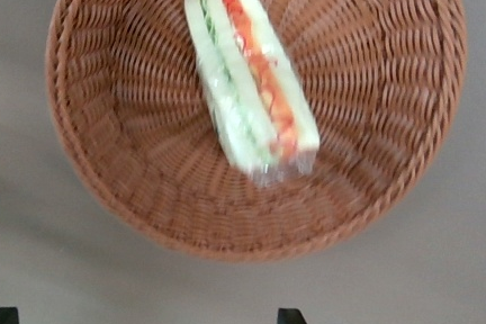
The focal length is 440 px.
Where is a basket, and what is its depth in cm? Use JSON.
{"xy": [115, 158], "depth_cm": 37.2}
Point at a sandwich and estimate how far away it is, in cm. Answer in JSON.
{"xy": [249, 74], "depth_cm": 27.1}
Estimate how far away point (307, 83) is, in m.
0.346
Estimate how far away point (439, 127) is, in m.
0.314
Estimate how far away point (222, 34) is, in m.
0.289
